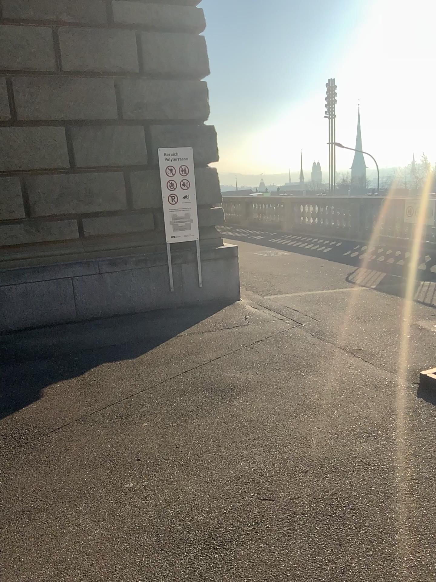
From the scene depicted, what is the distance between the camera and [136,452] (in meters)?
2.85

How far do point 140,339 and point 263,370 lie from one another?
1475 mm

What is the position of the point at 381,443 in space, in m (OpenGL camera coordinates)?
(0.97, -0.93, -2.83)

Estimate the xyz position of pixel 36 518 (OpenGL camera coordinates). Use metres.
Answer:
(-0.87, -1.12, -2.31)

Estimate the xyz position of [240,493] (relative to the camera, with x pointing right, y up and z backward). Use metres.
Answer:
(0.12, -1.06, -2.44)

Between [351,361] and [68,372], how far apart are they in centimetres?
244

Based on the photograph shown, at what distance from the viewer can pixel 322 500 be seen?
2.36 meters

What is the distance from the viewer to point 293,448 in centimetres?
283

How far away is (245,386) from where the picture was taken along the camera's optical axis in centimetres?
373

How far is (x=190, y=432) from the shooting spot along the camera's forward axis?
307cm

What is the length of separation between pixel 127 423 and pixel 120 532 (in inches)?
41.2

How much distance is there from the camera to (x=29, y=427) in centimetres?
318

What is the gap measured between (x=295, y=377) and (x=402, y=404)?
953mm

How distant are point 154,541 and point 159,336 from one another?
2.95 m

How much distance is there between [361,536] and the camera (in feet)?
6.93

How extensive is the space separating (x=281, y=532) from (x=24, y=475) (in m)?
1.44

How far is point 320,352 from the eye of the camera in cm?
436

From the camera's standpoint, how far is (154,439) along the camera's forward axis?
2998mm
